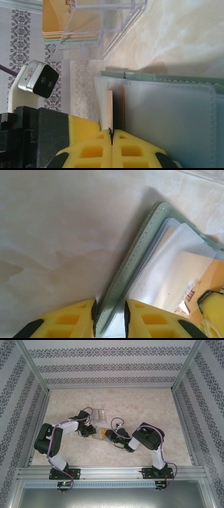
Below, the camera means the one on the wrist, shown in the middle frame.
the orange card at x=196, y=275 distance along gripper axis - 0.022 m
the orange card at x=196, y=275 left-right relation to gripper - Right
